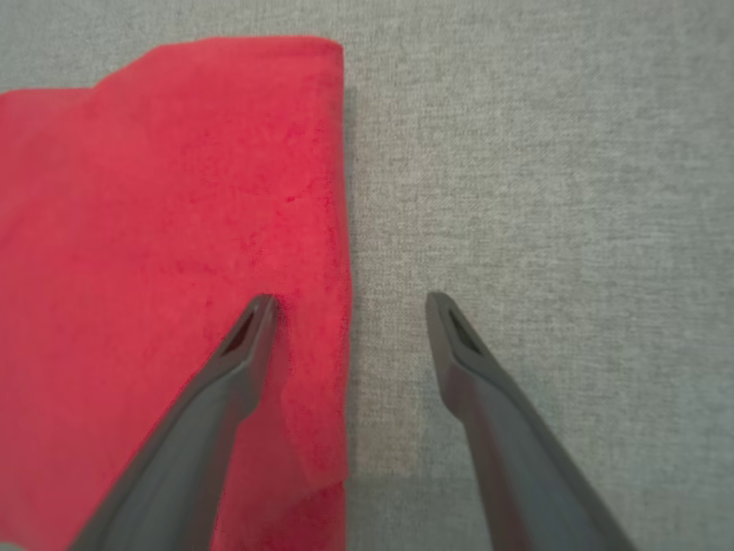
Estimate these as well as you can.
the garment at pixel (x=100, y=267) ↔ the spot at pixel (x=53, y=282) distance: 0.7 inches.
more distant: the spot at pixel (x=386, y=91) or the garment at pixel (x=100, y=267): The spot at pixel (x=386, y=91).
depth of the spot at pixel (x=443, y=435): 4.4 inches.
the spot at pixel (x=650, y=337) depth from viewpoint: 4.2 inches.
